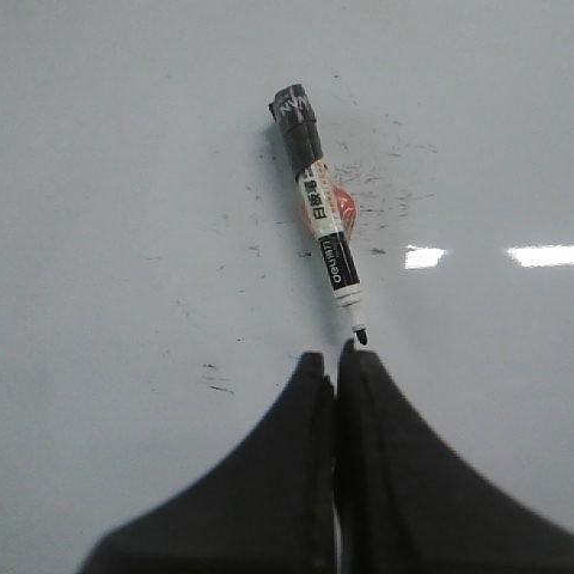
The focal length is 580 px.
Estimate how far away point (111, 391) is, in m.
0.331
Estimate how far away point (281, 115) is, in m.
0.305
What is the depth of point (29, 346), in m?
0.336
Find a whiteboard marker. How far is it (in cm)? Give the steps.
Pixel: (291, 110)
Edges: (310, 221), (339, 211)
Size in pixels = √((339 − 310)² + (221 − 211)²) = 31 px
True size ≈ 1.6 cm
Depth = focal length × true size / size in pixels = 580 × 1.6 / 31 = 29.9 cm
